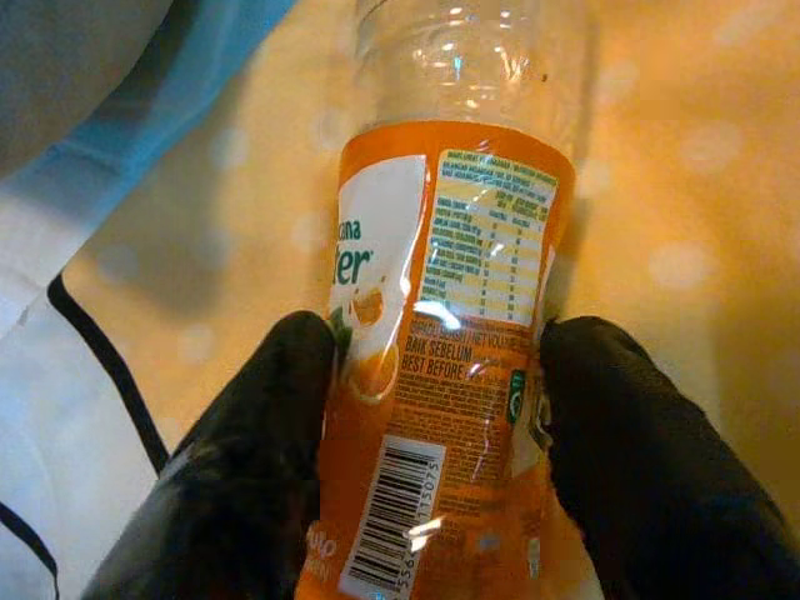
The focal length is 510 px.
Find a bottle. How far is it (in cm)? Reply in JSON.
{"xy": [456, 180], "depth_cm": 9.3}
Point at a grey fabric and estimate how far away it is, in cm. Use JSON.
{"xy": [68, 50], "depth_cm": 11.8}
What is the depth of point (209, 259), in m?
0.14
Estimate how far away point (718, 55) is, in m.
0.10
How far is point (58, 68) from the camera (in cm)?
11.7
